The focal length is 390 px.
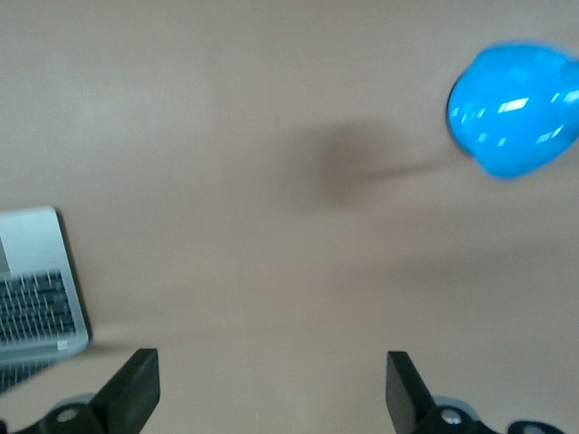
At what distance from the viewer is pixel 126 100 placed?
537 millimetres

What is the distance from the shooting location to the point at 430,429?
98mm

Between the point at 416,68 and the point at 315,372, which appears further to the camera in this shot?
the point at 315,372

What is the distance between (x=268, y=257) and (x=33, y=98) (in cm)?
38.9

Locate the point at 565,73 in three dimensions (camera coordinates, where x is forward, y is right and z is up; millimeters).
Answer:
(272, 200, 104)

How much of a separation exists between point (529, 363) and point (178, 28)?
73.6cm

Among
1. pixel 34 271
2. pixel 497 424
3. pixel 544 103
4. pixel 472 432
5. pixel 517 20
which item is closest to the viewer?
pixel 472 432

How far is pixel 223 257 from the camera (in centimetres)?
57.8

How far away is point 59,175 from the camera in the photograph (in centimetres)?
55.5

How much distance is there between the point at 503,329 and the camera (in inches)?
23.74

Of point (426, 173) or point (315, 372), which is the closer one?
point (426, 173)

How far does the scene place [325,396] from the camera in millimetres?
622

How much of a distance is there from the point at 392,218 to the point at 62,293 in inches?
19.68

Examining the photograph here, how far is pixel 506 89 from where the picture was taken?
0.988ft

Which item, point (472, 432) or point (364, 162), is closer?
point (472, 432)

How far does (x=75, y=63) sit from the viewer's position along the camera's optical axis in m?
0.528

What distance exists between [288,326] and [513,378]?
382 millimetres

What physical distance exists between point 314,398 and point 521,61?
547 millimetres

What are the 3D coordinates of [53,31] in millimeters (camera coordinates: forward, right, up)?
(521, -312, 246)

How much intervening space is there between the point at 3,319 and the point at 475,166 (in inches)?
28.81

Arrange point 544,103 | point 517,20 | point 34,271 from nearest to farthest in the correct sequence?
point 544,103 < point 517,20 < point 34,271

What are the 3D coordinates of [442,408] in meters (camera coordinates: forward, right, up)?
(0.110, 0.044, -0.056)

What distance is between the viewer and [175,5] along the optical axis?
1.692ft
